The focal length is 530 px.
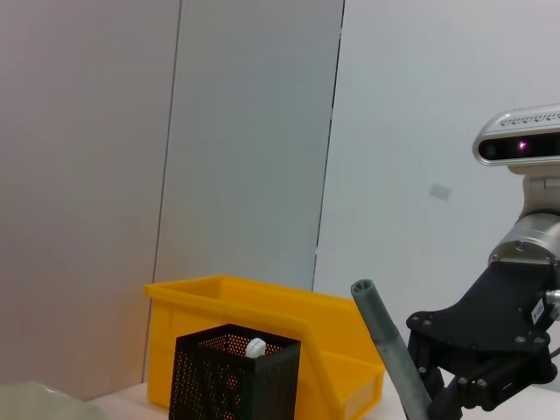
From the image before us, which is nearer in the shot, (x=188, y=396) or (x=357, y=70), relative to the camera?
(x=188, y=396)

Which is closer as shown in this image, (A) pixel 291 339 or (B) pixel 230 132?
(A) pixel 291 339

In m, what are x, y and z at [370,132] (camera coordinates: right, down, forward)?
(0.165, -0.136, 0.913)

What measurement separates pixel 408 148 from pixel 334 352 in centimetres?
43.0

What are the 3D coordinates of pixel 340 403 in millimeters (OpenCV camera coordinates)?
(55, 158, 441)

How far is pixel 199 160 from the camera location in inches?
25.51

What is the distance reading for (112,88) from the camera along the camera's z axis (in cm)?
52.4

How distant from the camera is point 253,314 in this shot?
1.554ft

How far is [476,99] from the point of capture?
32.95 inches

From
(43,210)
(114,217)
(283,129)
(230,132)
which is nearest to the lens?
(43,210)

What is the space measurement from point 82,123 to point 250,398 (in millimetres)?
296

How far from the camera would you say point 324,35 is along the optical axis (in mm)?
892

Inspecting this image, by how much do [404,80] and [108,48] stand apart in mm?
533

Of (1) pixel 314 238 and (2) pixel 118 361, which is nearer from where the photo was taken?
(2) pixel 118 361

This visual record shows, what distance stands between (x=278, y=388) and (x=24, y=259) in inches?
9.65

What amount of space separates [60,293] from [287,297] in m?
0.237

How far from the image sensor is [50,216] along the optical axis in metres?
0.480

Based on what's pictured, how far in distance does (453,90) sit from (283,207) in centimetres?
32.8

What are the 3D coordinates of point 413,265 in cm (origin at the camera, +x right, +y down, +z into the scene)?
(22.8, 8.8, 87.6)

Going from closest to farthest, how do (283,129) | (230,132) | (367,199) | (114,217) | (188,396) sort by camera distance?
(188,396)
(114,217)
(230,132)
(283,129)
(367,199)

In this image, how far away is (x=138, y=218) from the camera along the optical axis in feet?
1.875

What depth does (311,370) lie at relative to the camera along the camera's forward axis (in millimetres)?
449

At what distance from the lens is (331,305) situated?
577mm
